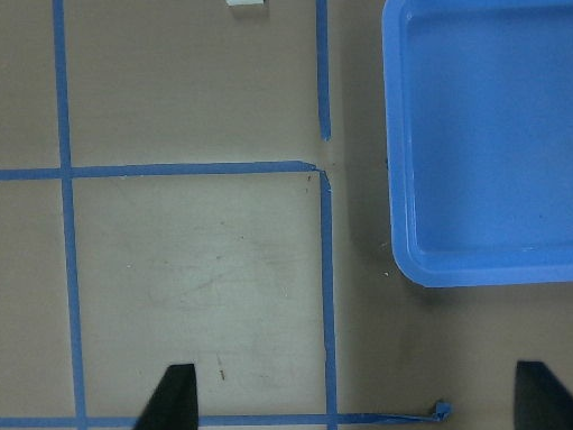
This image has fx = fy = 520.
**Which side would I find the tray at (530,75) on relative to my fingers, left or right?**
right

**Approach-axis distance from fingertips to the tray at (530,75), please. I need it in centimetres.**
32.1

